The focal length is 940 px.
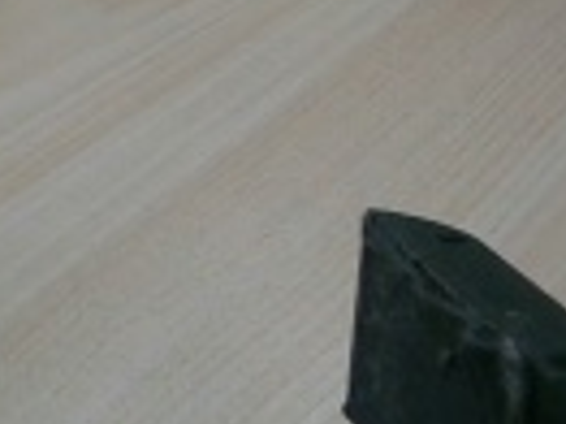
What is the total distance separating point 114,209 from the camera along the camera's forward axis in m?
0.181

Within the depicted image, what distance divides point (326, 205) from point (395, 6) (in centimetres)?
7.2

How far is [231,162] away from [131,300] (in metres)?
0.041

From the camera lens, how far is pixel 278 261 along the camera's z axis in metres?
0.178

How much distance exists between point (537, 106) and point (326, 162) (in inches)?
1.98

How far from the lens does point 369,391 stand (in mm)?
107

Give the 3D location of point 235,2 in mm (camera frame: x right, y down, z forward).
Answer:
(-12, -51, 233)

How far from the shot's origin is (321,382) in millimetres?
160

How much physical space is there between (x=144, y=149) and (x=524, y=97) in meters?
0.084

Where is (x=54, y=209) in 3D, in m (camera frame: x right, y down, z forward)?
(-0.045, 0.000, 0.180)

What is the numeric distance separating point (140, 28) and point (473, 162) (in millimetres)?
81

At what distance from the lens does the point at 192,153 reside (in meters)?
0.195

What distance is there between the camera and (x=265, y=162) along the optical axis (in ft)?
0.641

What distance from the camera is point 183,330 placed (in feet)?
0.537

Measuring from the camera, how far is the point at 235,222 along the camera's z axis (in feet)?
0.600

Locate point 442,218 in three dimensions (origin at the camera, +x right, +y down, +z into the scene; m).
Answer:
(0.029, 0.001, 0.190)

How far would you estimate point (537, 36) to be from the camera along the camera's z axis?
0.769 feet
